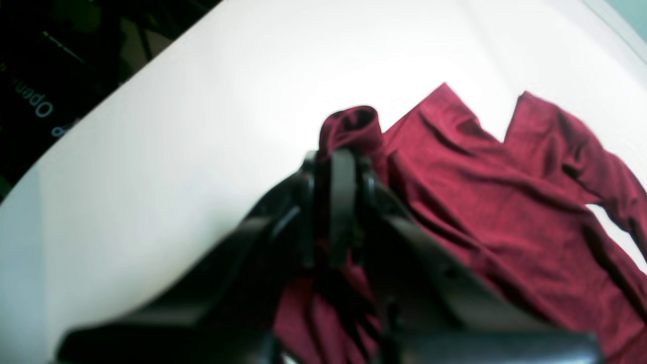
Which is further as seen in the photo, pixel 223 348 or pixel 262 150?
pixel 262 150

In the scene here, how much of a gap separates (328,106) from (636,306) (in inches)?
12.43

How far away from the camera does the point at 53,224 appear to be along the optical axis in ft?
0.583

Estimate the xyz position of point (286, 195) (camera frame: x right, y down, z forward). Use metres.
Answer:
(-0.014, 0.003, 0.090)

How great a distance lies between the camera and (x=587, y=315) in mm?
215

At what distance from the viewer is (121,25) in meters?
0.443

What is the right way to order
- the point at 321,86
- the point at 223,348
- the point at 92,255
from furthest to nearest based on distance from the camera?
the point at 321,86 > the point at 92,255 > the point at 223,348

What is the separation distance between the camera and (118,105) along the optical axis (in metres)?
0.210

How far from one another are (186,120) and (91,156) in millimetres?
68

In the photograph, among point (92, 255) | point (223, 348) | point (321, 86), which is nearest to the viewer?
point (223, 348)

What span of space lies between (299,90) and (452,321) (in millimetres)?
225

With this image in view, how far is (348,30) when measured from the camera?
0.273 meters

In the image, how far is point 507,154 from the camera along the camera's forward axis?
0.254 meters

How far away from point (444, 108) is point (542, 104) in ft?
0.375

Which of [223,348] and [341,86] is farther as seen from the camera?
[341,86]

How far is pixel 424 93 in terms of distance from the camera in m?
0.263

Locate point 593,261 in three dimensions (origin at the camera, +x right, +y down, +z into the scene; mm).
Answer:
(229, 67, 235)

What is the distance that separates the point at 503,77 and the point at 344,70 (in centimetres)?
17.2

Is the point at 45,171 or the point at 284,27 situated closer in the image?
the point at 45,171

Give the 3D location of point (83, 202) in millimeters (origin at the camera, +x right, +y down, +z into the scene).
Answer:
(-167, 12, 185)

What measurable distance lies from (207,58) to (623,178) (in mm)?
411

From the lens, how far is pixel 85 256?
0.175 metres

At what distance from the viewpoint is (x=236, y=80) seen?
0.234 metres
